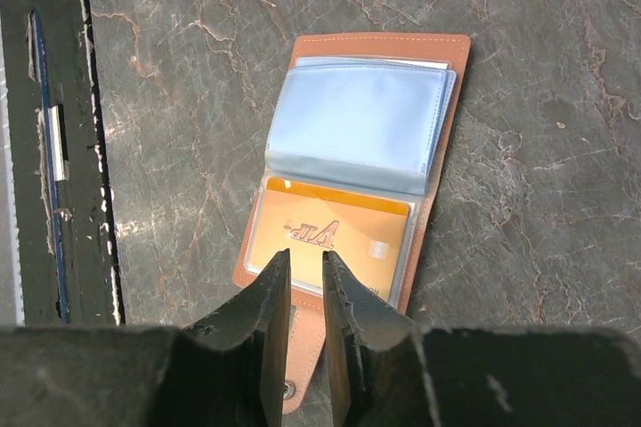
Relative to the brown wallet, does the gripper go toward or away from it when sliding slightly left in the camera's view? Away from
If a person described the gold card located at (315, 218) as being to the left of the brown wallet here, did they make an error? No
